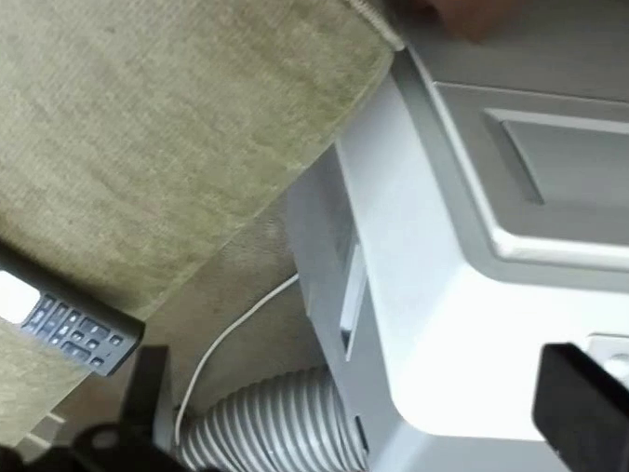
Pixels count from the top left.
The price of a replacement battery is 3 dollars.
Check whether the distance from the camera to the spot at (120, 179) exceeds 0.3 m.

yes

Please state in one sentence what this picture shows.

The picture shows a dark remote control with a white patch near a beige textile surface, beside a white and grey appliance and a ribbed grey hose.

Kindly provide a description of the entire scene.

A white and grey appliance occupies the right side of the view, with a ribbed grey hose and a thin white cord beside it. On the left, a dark remote control with several buttons appears against a beige textile surface. Dark parts, apparently belonging to the gripper, are visible at the lower edges.

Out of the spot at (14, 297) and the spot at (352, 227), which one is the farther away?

the spot at (352, 227)

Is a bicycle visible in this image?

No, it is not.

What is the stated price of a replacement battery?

The stated price is 3 dollars.

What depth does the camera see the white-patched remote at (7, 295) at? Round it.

about 0.44 m

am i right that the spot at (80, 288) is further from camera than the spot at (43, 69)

yes

